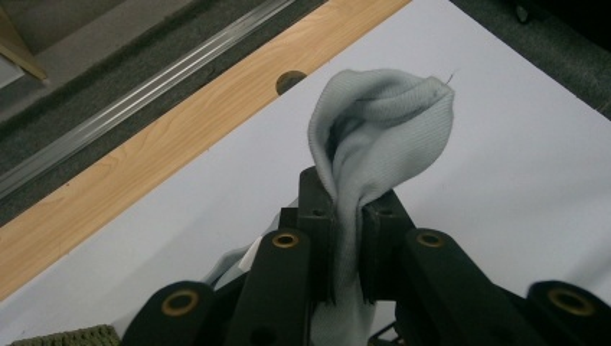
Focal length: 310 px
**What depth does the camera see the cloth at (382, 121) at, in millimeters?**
It's roughly 94 millimeters from the lens.

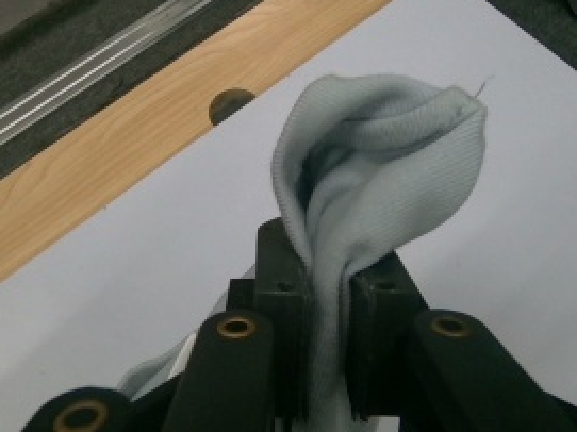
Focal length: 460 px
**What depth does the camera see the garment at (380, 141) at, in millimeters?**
It's roughly 94 millimeters from the lens.

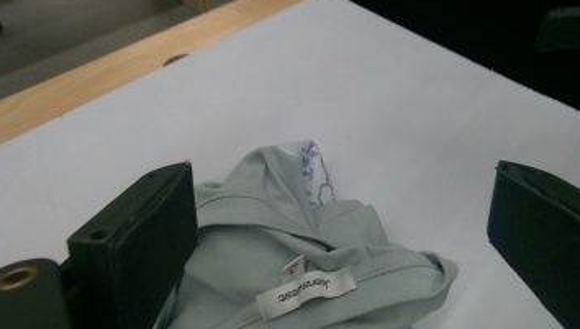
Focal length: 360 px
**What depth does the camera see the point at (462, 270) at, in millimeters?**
It's roughly 264 millimeters from the lens.

